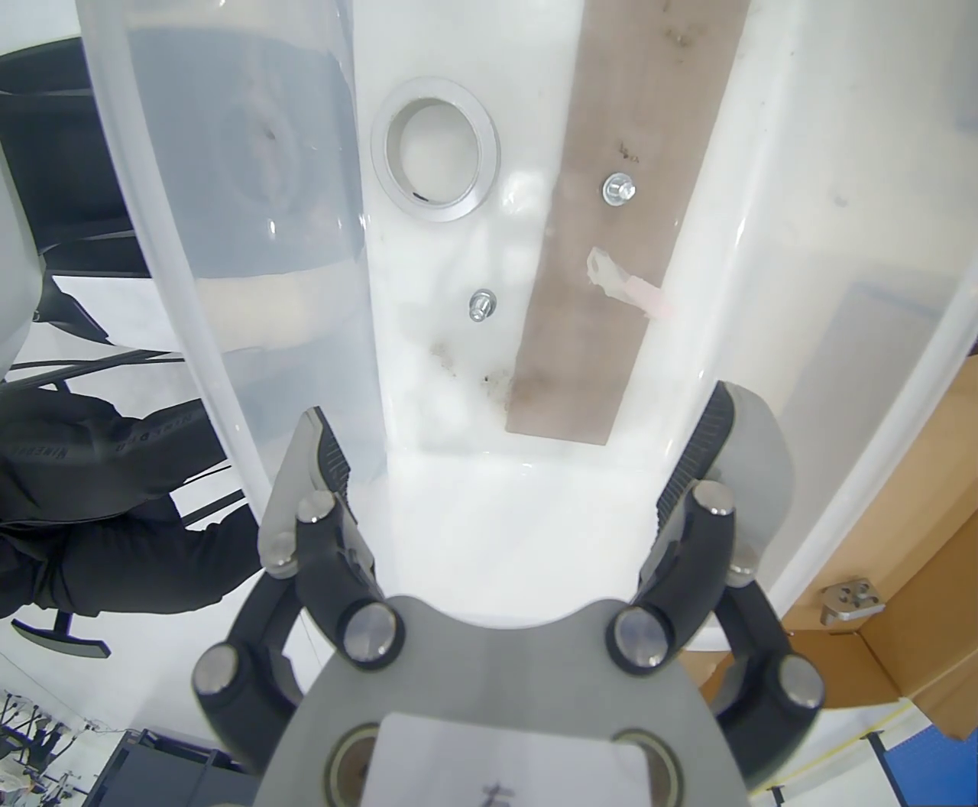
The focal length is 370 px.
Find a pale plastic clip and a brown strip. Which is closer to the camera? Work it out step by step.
Pale plastic clip: pixel (628, 284), depth ≈ 17.5 cm
Brown strip: pixel (648, 115), depth ≈ 14.0 cm
Depths: 14.0 < 17.5
Answer: brown strip
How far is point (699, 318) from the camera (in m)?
0.182
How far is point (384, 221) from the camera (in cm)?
16.3
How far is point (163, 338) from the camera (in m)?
0.607
